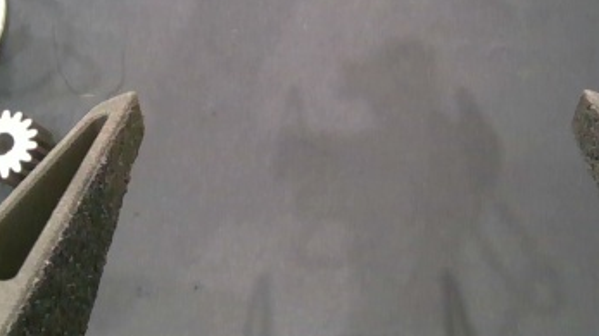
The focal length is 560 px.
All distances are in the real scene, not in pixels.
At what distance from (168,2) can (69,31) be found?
2.75 inches

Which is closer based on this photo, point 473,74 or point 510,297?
point 510,297

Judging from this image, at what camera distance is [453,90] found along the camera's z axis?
347 mm

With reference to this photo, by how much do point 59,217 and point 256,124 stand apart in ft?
0.871

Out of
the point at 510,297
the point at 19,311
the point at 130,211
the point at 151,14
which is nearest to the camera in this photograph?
the point at 19,311

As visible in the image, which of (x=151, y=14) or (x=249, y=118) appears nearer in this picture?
(x=249, y=118)

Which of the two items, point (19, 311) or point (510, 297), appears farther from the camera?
point (510, 297)

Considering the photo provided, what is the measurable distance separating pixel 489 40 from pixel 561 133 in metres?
0.074

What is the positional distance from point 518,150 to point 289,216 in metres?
0.143

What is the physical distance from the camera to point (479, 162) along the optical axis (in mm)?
335

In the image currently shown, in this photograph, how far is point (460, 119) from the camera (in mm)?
342

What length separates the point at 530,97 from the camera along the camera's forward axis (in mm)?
343

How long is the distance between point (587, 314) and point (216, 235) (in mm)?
212

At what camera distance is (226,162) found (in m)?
0.346

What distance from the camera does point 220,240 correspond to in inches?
13.15

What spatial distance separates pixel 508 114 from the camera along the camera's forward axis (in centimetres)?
34.1

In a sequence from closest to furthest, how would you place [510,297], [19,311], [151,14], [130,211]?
1. [19,311]
2. [510,297]
3. [130,211]
4. [151,14]

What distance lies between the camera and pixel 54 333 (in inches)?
3.27

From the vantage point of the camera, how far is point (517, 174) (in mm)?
331

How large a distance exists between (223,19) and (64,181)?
0.291 meters

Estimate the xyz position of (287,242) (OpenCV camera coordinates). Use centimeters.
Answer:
(-0.7, 4.3, 33.1)

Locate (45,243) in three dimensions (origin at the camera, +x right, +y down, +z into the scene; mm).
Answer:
(-37, 11, 83)

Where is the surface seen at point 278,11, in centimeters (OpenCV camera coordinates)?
(-1.4, -10.6, 37.1)
